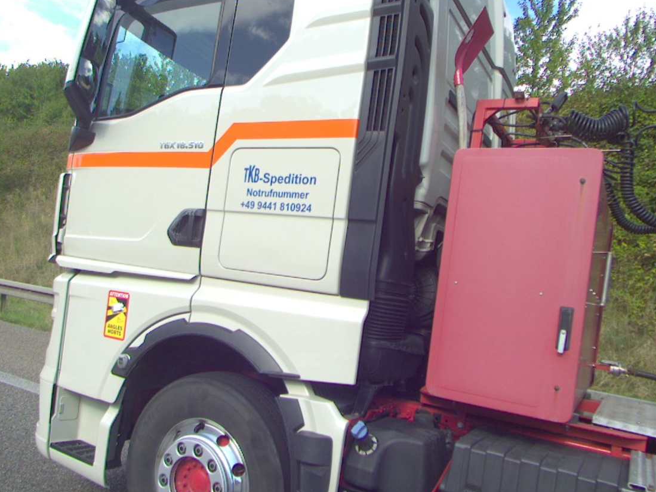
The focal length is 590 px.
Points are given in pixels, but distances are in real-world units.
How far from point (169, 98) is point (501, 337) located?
205 centimetres

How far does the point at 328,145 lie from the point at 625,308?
138 cm

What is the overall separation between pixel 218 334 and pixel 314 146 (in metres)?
0.96

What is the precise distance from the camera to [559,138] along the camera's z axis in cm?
322

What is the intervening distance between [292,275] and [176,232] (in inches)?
28.8

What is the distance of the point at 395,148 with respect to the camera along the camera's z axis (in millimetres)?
2493

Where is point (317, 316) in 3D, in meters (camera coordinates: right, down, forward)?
(-0.05, 0.30, 2.55)

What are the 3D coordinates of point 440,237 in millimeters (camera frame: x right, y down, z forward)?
(558, -37, 3011)

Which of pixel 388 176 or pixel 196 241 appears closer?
pixel 388 176

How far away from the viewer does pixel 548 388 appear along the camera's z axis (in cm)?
240

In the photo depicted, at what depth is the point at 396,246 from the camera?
2.47 m

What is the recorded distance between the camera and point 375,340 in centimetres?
242

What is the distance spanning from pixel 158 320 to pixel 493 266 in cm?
164

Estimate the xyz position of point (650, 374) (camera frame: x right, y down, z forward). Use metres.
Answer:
(1.92, 0.74, 3.63)

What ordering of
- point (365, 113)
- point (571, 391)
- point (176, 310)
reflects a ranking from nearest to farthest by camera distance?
point (571, 391), point (365, 113), point (176, 310)

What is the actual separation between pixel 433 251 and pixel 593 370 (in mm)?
892

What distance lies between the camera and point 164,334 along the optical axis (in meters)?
2.93

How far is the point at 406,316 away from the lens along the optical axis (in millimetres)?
2598

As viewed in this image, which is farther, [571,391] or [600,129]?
[600,129]

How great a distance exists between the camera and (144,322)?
118 inches

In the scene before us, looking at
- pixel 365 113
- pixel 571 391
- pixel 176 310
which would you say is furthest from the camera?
pixel 176 310

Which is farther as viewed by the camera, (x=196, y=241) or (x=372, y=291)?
(x=196, y=241)

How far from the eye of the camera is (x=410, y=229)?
2521 mm
